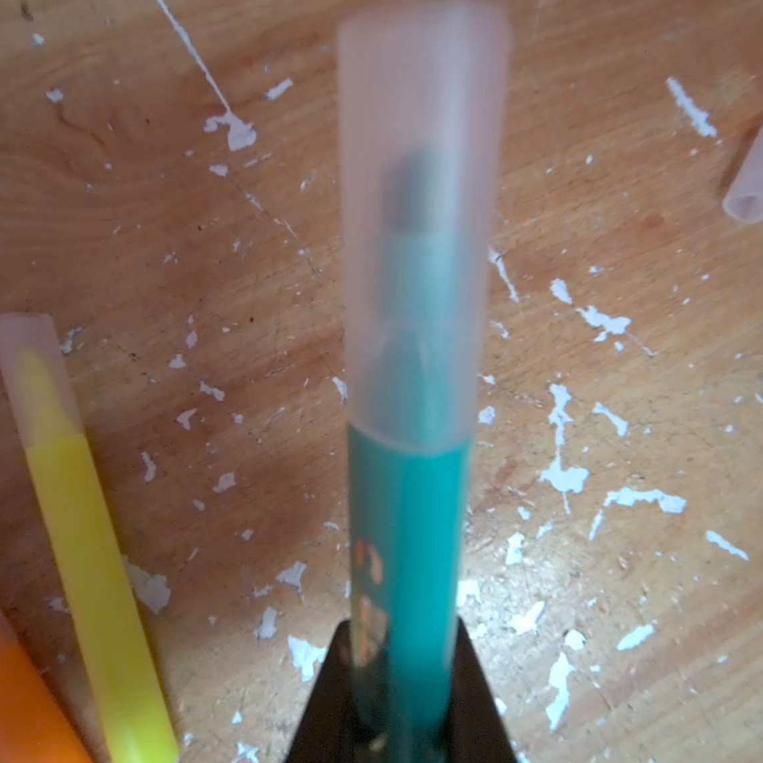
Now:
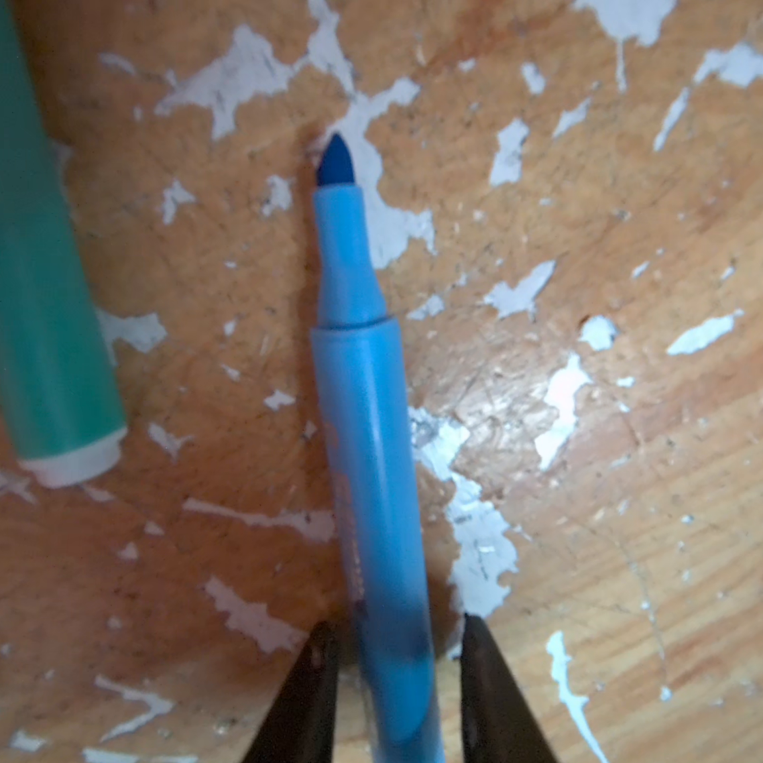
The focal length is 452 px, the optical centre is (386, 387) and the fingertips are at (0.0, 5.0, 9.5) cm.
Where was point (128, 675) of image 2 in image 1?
out of view
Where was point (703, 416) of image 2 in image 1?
[647, 688]
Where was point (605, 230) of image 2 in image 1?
[570, 582]
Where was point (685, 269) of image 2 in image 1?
[618, 599]
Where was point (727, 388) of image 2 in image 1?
[657, 668]
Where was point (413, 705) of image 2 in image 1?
out of view
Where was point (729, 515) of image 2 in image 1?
[680, 758]
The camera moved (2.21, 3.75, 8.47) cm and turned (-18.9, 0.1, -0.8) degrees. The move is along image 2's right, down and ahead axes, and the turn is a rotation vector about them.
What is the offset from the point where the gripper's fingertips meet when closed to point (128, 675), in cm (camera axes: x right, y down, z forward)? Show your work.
Same point in image 1: out of view, so can't triangulate
Depth by eye ≈ 9.1 cm
Right of the camera ≈ -5.2 cm
Down from the camera ≈ 5.5 cm
From the fingertips = (right, down, depth) - fingertips = (-5.2, 5.5, 9.1) - (0.0, 5.0, 9.5) = (-5.2, 0.5, -0.4) cm
Between the fingers? no
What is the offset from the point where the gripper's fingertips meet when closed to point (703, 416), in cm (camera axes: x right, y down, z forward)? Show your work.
Same point in image 1: (647, 688)
Lens distortion: small
Corrected for the turn = (647, 688) rotated by (18.9, -0.1, 0.8) degrees = (607, 509)
Disparity in x = 607 - 703 = -96 px
Pixels from centre = 607 - 386 = 221 px
Depth = (focal length × move right - pixels from centre × move ahead) / disparity = (452 × 2.21 - 221 × 8.47) / (-96) = (998.92 - 1871.87) / (-96) = -872.95 / (-96) = 9.1 cm
Right of the camera = (x - centre x) × depth / focal length = (703 - 386) × 9.1 / 452 = 6.4 cm
Down from the camera = (y - centre y) × depth / focal length = (416 - 387) × 9.1 / 452 = 0.6 cm
From the fingertips = (right, down, depth) - fingertips = (6.4, 0.6, 9.1) - (0.0, 5.0, 9.5) = (6.4, -4.4, -0.4) cm
Between the fingers? no
